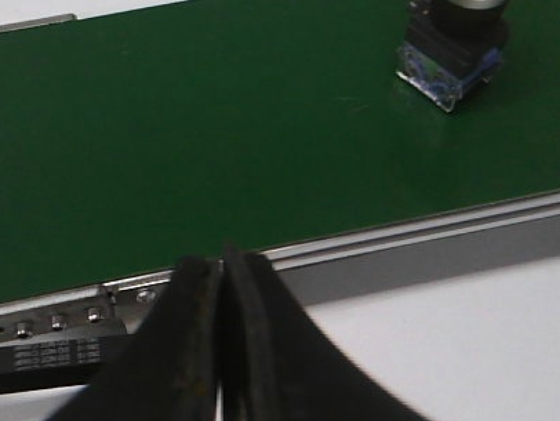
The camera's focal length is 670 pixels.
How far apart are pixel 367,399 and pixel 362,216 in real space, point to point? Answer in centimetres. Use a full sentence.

The estimated distance from pixel 362,216 to pixel 367,399 is 21.5 centimetres.

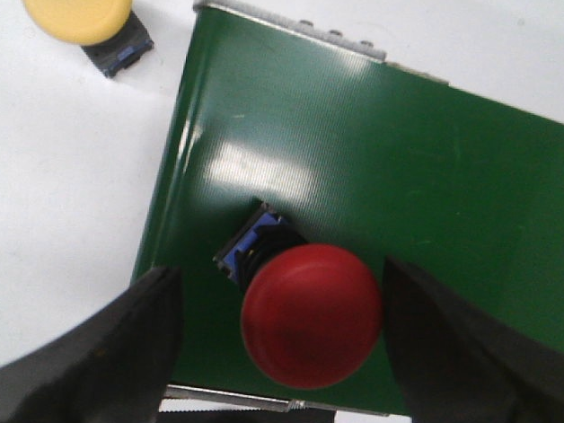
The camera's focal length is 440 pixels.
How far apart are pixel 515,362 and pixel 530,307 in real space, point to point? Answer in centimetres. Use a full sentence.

The estimated distance from pixel 530,307 to pixel 515,362 is 17.2 centimetres.

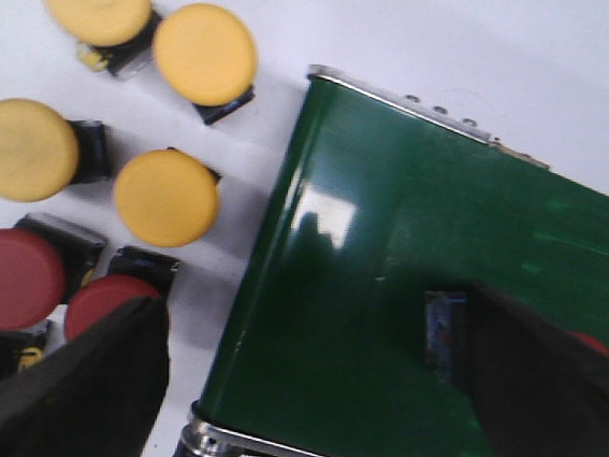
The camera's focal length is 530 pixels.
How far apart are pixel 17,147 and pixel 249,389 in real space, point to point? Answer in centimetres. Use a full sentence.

The estimated distance from pixel 249,389 to pixel 17,147 is 12.8 centimetres.

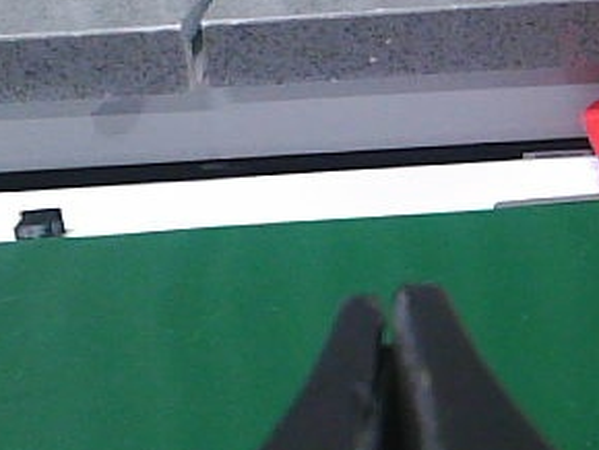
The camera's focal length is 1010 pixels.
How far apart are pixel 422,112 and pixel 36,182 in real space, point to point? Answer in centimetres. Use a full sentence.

The estimated distance from pixel 36,182 to pixel 422,112 is 22.7 centimetres.

